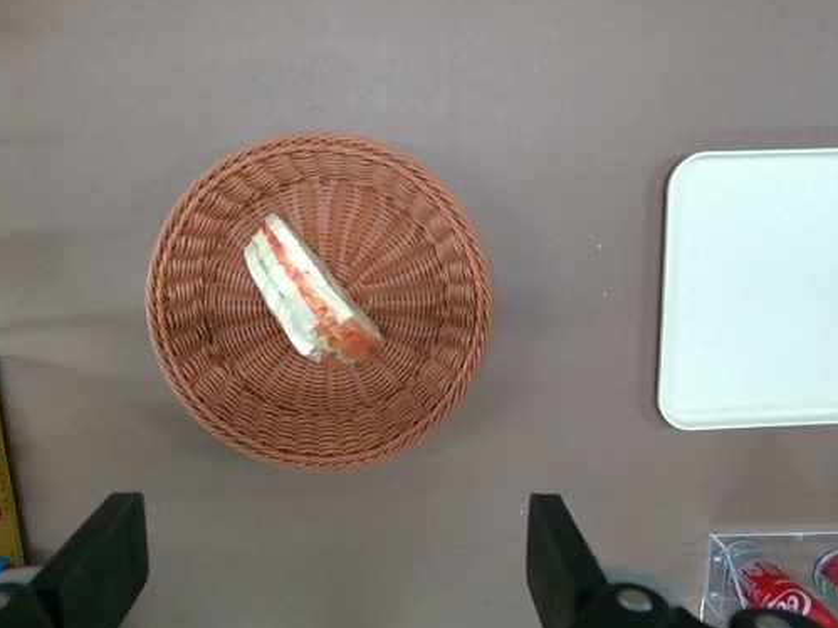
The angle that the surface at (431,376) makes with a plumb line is 42 degrees.
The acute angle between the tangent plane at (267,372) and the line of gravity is 88 degrees.
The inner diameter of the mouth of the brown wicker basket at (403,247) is 27.2cm.
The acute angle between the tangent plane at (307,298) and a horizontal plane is 49 degrees.
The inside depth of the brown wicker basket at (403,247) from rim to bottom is 4.5cm.
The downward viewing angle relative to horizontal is 78 degrees.
